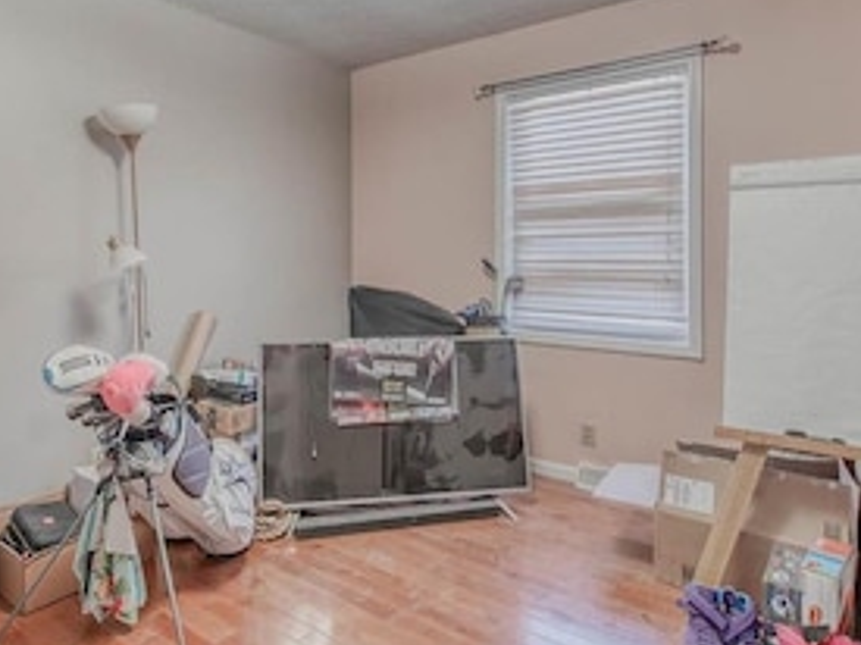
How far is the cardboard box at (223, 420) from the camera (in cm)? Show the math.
Opposite edges: (190, 408), (257, 412)
Real size ≈ 30.9 cm
Apparent size = sqrt((257 - 190)^2 + (412 - 408)^2) = 67 px
Focal length ≈ 650 px
Distance from the camera = focal length * real size / apparent size = 650 * 30.9 / 67 = 299.8 cm
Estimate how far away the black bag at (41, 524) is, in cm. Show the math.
Opposite edges: (5, 527), (74, 527)
Real size ≈ 24.1 cm
Apparent size = 74 - 5 = 69 px
Distance from the camera = focal length * real size / apparent size = 650 * 24.1 / 69 = 227.0 cm
